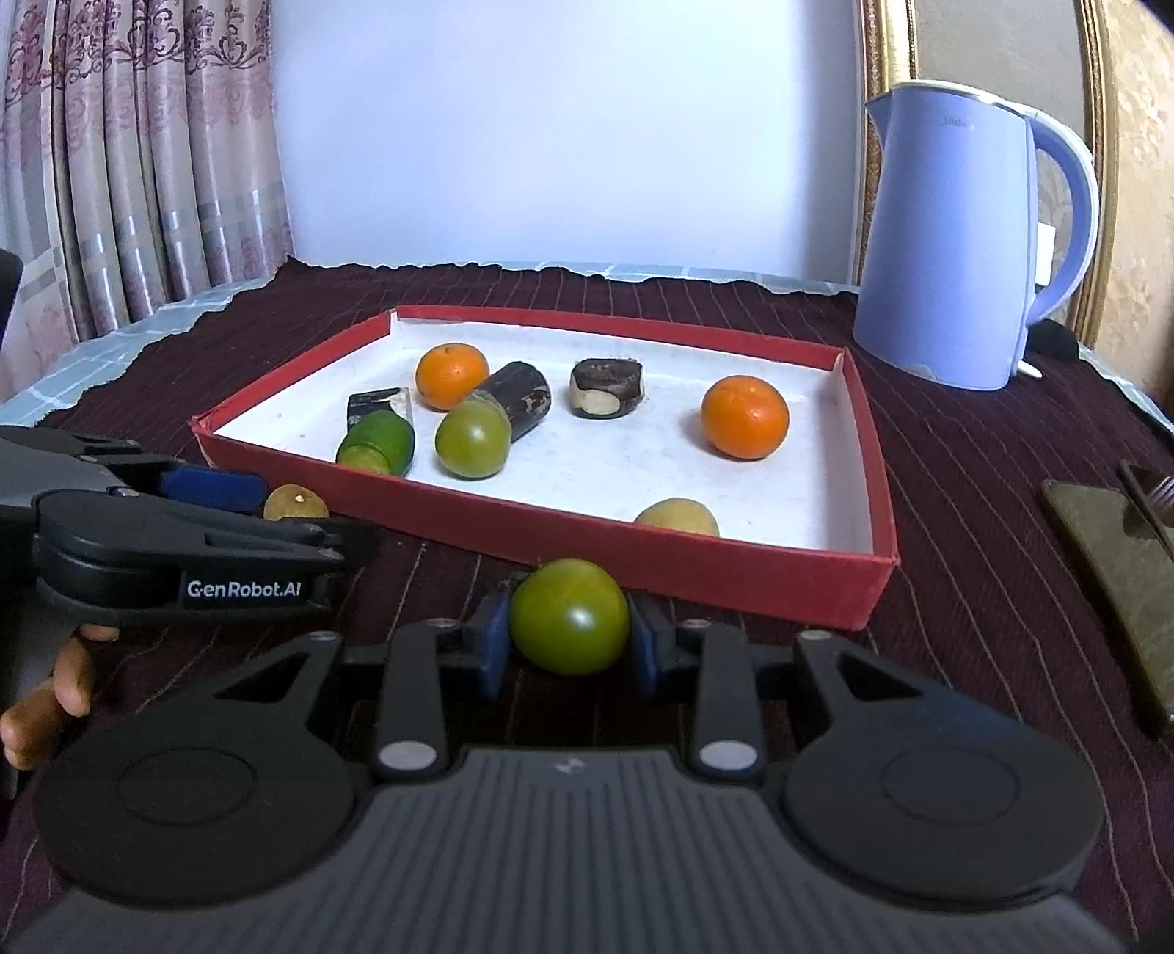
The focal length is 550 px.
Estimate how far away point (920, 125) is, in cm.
28.0
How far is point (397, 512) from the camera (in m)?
0.20
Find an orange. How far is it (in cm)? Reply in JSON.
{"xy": [743, 412], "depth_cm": 23.9}
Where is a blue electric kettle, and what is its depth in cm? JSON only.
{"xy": [947, 306], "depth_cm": 32.1}
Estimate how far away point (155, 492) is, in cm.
16.9
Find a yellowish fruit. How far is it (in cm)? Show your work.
Position in the image: (682, 514)
Endpoints: (645, 508), (716, 520)
Size in the image = √((716 − 645)² + (520 − 508)²) = 72 px
True size ≈ 2.5 cm
Distance = focal length × true size ÷ size in the image = 550 × 2.5 ÷ 72 = 19.1 cm
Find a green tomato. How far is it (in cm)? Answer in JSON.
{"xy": [569, 610], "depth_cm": 12.7}
